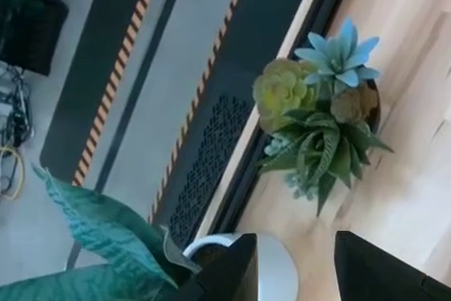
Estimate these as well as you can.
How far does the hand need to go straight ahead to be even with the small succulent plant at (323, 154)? 5.5 inches
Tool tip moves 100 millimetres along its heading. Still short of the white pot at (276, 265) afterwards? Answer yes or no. Yes
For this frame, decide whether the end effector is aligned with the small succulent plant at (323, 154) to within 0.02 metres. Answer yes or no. No
